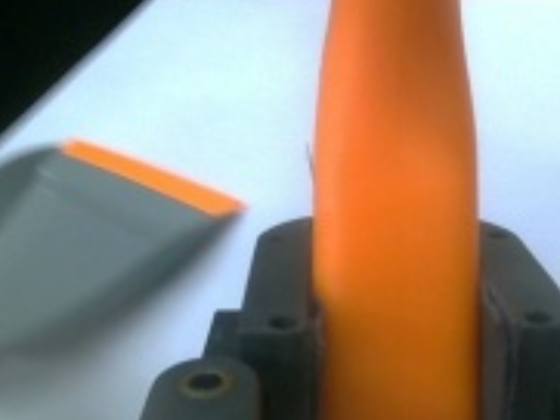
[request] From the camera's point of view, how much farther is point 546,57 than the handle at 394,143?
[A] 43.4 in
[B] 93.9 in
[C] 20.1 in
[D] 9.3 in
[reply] D
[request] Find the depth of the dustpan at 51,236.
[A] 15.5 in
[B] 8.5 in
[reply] A
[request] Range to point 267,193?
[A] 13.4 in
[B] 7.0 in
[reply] A
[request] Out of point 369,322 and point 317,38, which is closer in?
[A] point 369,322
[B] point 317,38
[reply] A
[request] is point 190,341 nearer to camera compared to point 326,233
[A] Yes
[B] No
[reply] B
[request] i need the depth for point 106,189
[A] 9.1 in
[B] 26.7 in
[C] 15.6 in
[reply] C
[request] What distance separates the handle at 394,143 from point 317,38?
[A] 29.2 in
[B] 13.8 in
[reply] B
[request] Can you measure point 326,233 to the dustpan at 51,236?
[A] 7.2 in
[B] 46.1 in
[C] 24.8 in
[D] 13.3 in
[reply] D
